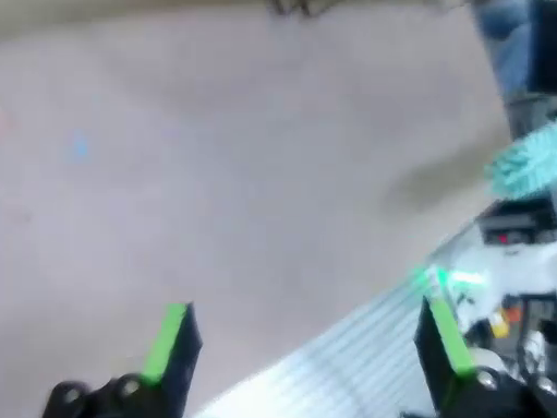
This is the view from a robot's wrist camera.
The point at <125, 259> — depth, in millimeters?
370 mm
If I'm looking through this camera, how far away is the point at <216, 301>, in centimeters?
41.9 cm
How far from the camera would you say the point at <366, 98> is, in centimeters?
57.8 cm
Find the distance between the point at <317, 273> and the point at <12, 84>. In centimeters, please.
41.7 cm
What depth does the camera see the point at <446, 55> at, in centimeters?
73.2 cm
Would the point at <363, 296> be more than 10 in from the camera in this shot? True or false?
True
